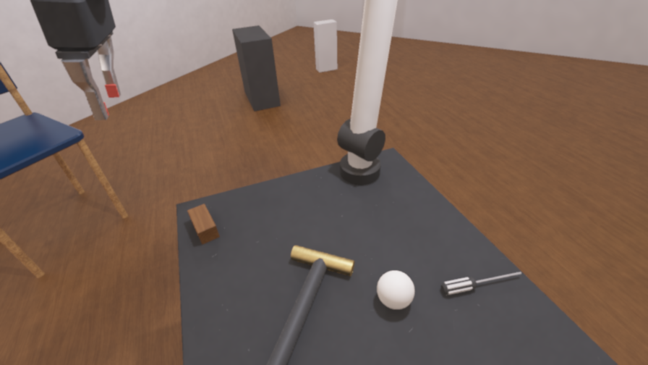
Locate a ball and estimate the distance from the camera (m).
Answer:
[395, 290], 0.477 m

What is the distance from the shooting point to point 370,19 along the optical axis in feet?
1.876

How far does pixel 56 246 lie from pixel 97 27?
1573 millimetres

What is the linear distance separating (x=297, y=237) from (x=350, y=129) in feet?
0.838

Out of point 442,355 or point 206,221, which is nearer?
point 442,355

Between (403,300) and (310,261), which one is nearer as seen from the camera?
(403,300)

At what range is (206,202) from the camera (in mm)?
722

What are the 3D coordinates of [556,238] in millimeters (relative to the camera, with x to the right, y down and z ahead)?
(979, 236, 1364)

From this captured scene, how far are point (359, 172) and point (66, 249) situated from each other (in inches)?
56.41

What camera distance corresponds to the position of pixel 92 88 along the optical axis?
0.299 meters

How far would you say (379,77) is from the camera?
0.623 meters

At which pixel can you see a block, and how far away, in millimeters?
(203, 224), 623 millimeters

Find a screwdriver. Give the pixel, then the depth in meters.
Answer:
[466, 284], 0.517 meters

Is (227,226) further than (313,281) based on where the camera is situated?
Yes

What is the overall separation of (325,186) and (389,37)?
336mm

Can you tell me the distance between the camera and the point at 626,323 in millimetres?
1078

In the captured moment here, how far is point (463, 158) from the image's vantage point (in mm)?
1829

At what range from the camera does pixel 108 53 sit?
1.138ft

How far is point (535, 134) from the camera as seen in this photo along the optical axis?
199.8 centimetres

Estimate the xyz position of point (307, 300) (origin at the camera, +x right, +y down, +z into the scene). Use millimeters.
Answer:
(-25, 182, 502)
